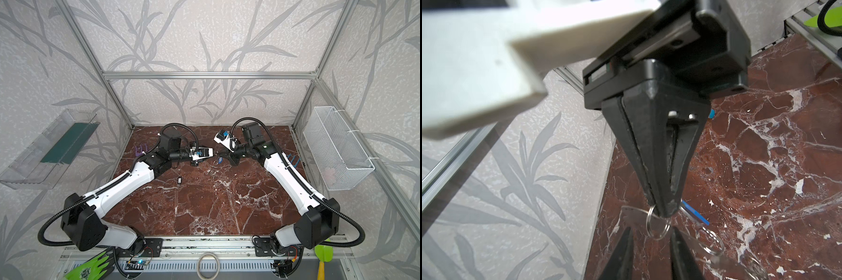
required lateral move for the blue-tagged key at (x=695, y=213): Right.
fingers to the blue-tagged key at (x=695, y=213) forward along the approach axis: 7.7 inches.
